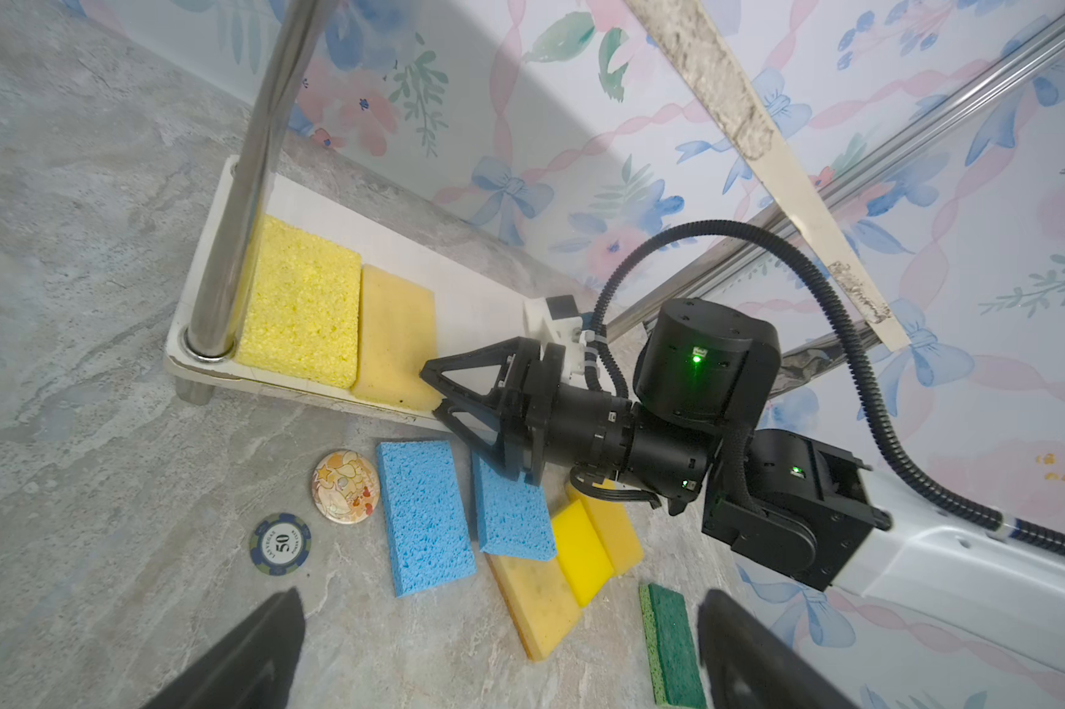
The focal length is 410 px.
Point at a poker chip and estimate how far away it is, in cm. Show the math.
Location: (277, 544)
Edge pixels: (271, 516), (290, 572)
Size in the image = sqrt((290 - 271)^2 + (572 - 516)^2) = 59 px
Real size: about 4.0 cm
Distance from the camera = focal length * real size / size in the image = 410 * 4.0 / 59 = 27.8 cm
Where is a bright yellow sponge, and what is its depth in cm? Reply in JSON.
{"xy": [584, 559], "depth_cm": 44.6}
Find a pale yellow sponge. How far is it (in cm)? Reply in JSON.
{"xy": [298, 340], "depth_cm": 28.8}
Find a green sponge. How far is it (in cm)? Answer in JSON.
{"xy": [678, 690], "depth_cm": 45.6}
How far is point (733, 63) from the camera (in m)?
0.148
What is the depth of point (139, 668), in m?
0.228
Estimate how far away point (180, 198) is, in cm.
37.1
